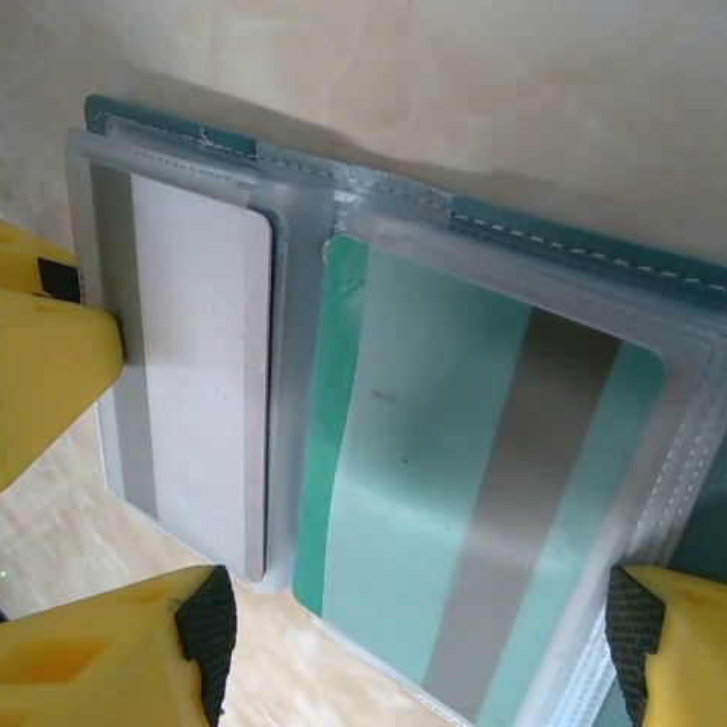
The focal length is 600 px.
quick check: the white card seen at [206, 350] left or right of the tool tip From what I can see, left.
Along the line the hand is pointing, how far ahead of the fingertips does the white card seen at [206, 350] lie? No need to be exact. 4 centimetres or so.
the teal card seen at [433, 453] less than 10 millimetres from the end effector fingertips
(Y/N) N.
